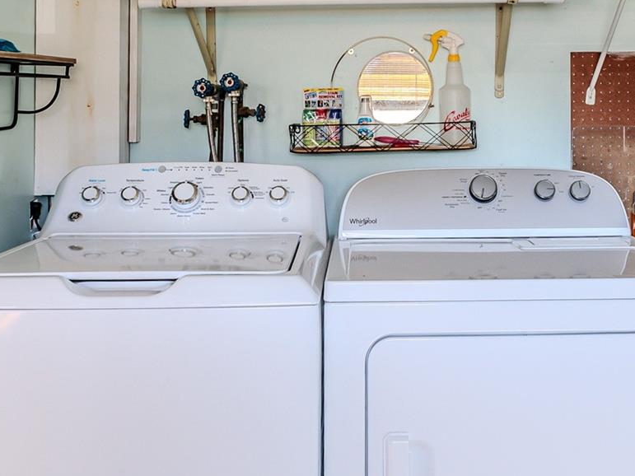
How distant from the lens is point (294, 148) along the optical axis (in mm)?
2705

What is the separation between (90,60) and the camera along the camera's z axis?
107 inches

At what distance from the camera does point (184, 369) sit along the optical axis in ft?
5.60

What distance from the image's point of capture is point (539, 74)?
273cm

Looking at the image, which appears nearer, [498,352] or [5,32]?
[498,352]

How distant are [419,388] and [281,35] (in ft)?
4.52

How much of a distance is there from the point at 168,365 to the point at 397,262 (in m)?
0.53

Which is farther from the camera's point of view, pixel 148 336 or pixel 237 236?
pixel 237 236

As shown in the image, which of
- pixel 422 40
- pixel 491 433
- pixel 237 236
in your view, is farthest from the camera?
pixel 422 40

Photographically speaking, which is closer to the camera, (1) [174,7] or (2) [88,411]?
(2) [88,411]

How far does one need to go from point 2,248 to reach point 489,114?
4.46 feet

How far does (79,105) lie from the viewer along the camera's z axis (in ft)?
8.92

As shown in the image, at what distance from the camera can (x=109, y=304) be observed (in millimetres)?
1710

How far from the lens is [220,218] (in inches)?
90.8

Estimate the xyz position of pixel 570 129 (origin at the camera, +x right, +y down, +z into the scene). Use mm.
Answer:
(716, -306, 2725)

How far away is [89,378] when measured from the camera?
1714mm

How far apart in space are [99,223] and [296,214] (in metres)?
0.46

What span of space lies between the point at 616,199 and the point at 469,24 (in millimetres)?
711

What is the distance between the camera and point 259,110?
2.71m

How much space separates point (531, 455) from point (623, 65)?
142cm

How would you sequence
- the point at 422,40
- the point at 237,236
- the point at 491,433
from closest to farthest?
the point at 491,433 < the point at 237,236 < the point at 422,40

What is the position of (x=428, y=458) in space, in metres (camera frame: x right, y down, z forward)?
(0.20, 0.39, 1.71)

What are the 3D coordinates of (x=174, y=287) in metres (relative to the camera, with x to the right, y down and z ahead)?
(-0.25, 0.09, 1.72)
